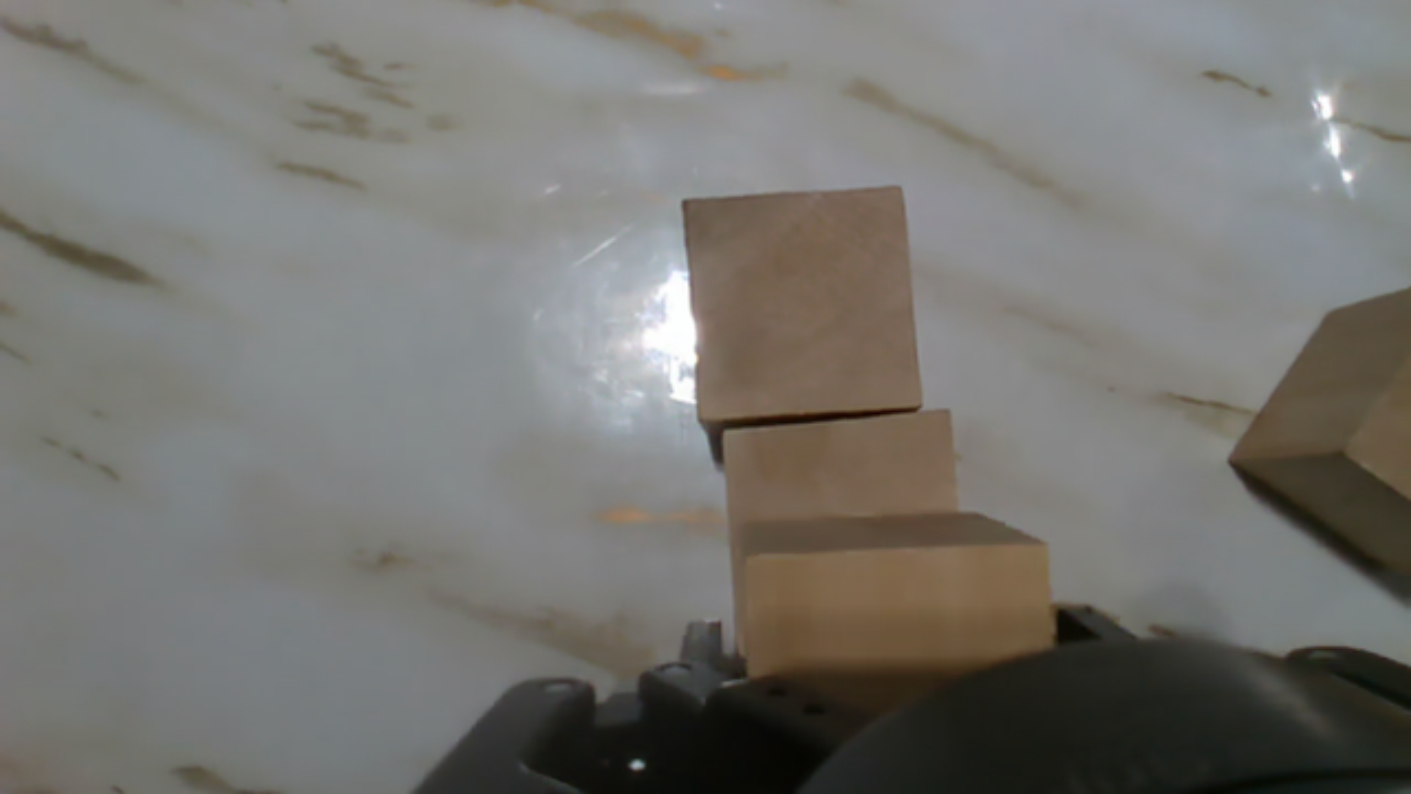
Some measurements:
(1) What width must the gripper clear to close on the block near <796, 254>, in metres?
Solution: 0.055 metres
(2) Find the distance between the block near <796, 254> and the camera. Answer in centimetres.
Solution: 25.8 centimetres
